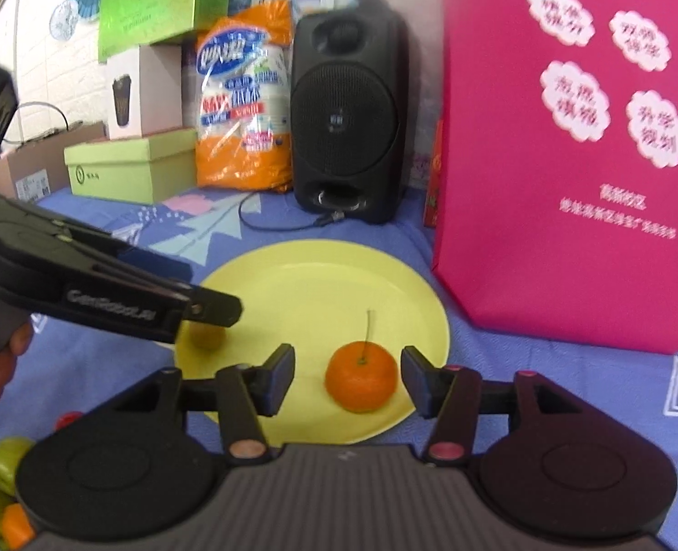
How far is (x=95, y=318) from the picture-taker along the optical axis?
3.77 inches

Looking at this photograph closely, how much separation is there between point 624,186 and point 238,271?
12.88 inches

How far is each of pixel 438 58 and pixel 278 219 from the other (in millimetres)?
286

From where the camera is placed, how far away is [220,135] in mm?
407

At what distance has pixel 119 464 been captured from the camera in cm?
4.5

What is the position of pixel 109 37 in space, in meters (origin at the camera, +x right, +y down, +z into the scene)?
(-0.409, -0.417, 0.379)

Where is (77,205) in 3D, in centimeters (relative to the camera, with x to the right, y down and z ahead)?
(-44.4, -11.5, 43.7)

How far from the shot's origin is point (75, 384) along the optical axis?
18.4cm

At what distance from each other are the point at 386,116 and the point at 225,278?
20.9 cm

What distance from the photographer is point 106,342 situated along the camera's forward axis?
0.22 meters

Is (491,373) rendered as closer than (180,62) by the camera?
Yes

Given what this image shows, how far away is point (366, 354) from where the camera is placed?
18.1cm

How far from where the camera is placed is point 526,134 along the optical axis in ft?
0.67

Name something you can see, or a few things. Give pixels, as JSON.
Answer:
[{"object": "stem", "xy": [367, 337]}]

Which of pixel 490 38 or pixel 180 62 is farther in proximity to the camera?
pixel 180 62

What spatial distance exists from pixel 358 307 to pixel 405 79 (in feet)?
0.73

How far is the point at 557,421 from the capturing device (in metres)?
0.06

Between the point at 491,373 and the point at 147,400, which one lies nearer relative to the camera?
the point at 147,400
